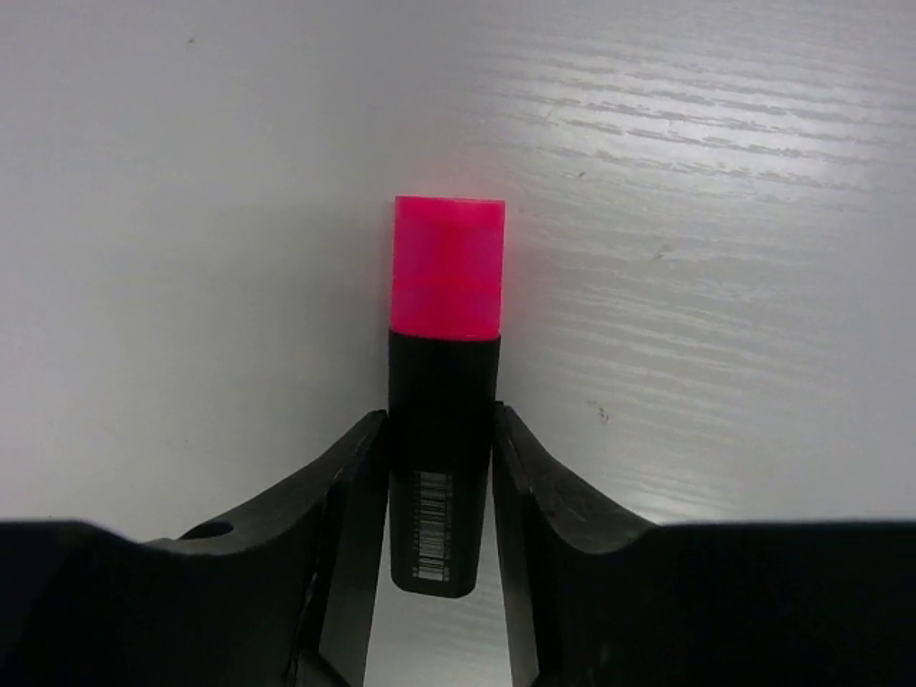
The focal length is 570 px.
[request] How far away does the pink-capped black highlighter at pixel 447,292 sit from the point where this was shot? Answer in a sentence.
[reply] In this image, the depth of the pink-capped black highlighter at pixel 447,292 is roughly 12.6 cm.
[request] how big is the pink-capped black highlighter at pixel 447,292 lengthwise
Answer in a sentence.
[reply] Measured along its longest side, the pink-capped black highlighter at pixel 447,292 is about 10.0 cm.
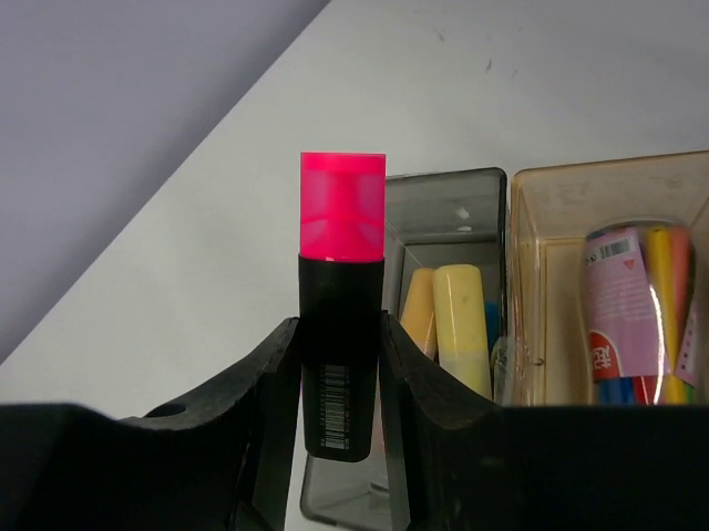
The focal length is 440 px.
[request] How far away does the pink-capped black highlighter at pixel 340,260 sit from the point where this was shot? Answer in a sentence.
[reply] In this image, the depth of the pink-capped black highlighter at pixel 340,260 is roughly 13.0 cm.
